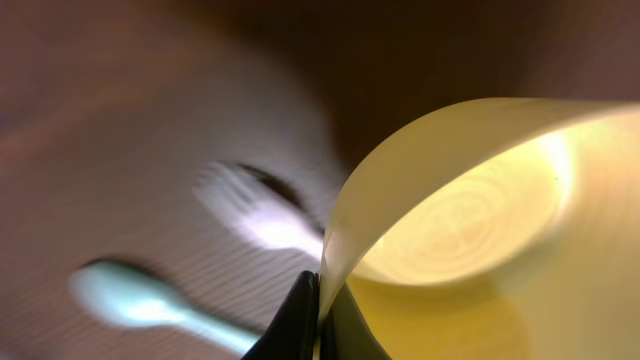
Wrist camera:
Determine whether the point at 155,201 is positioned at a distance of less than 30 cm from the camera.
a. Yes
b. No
a
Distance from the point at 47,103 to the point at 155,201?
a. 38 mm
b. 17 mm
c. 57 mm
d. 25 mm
c
